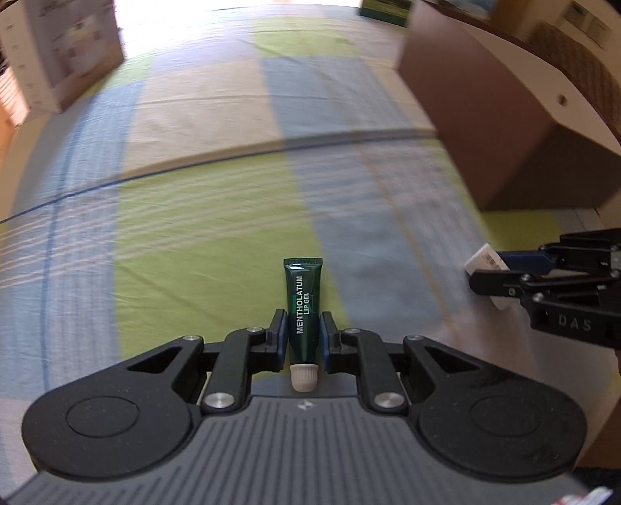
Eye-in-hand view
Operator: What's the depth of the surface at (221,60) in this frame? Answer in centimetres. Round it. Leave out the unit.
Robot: 30
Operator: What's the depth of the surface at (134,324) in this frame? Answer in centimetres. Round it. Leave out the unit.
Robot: 16
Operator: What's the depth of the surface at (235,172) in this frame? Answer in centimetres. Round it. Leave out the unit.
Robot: 22
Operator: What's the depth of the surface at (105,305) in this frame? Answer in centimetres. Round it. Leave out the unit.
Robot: 16
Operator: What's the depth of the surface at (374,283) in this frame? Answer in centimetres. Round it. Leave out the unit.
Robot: 19
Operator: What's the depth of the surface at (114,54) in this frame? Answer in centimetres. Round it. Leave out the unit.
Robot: 26
